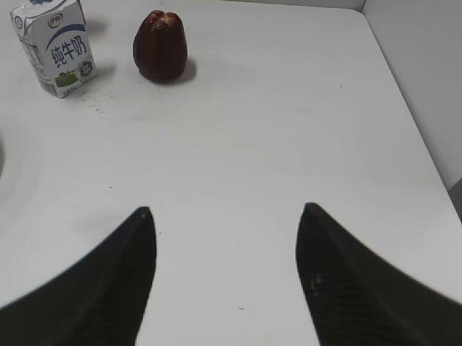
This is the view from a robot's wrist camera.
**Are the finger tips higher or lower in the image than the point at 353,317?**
higher

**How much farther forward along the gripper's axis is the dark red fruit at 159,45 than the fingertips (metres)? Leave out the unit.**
0.379

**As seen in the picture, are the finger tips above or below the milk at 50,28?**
below

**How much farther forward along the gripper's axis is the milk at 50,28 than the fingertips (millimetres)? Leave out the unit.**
350

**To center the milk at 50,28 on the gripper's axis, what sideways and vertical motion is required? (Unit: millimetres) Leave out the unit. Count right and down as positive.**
[-202, -41]

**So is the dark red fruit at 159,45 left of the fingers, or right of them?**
left

